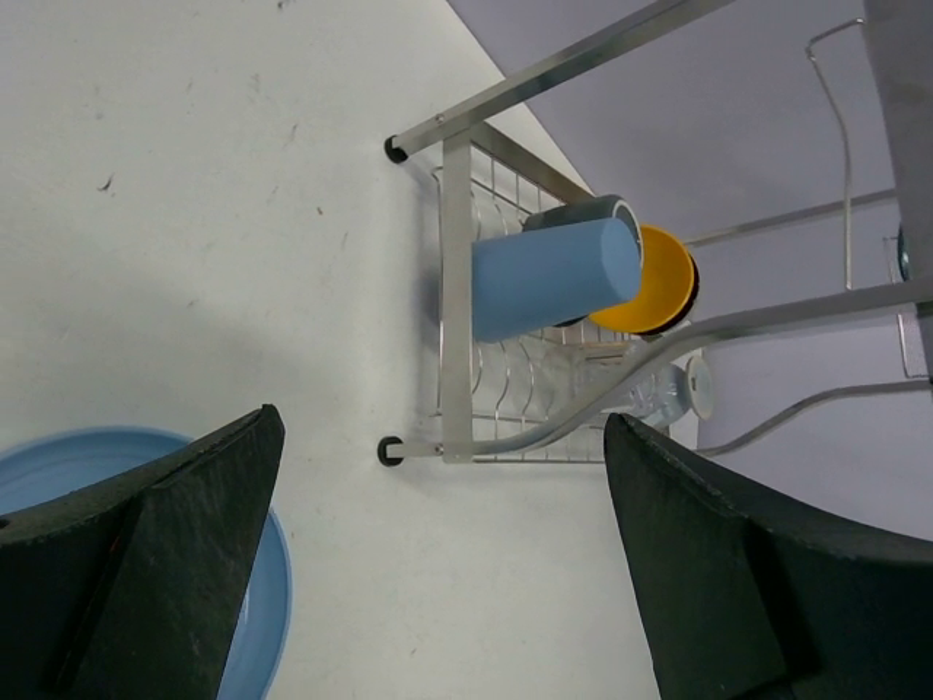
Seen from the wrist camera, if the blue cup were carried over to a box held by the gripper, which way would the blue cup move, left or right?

left

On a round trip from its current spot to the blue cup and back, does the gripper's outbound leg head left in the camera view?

no

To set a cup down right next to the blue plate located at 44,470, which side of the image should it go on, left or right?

left

